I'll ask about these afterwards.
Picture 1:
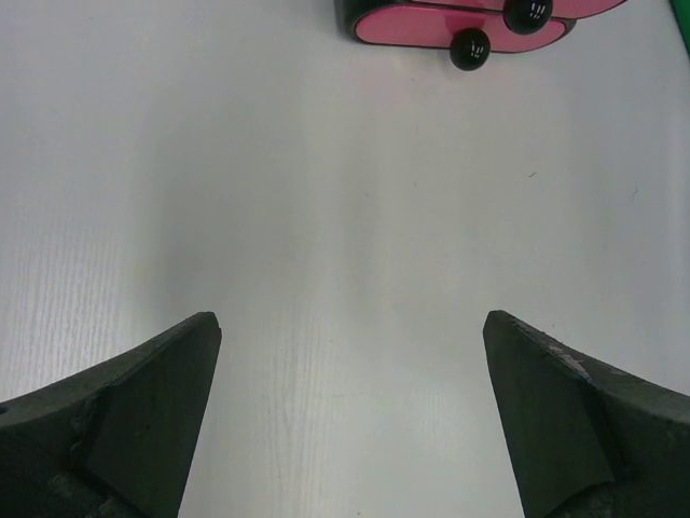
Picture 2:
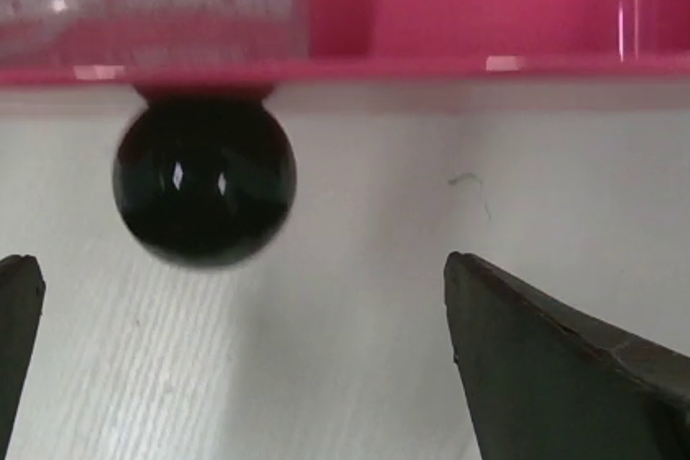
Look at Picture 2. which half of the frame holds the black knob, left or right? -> Left.
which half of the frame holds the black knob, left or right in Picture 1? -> Right.
